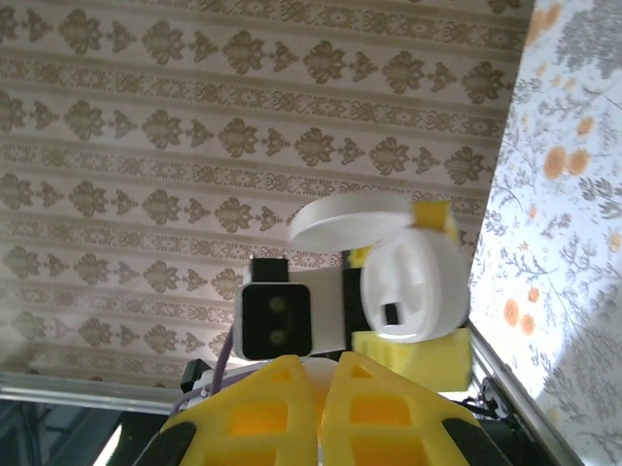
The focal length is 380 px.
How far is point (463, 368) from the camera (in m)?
0.144
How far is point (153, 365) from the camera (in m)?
0.804
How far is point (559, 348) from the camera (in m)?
0.410
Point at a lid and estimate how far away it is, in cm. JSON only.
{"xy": [340, 222], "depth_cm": 12.8}
